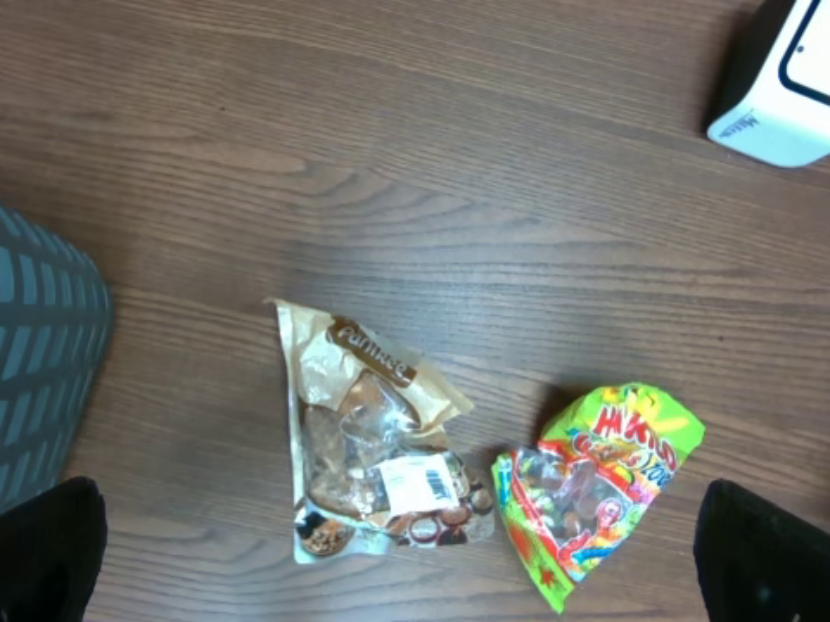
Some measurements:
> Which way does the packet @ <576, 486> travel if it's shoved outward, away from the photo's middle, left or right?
Right
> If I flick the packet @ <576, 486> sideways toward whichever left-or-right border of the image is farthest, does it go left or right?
Left
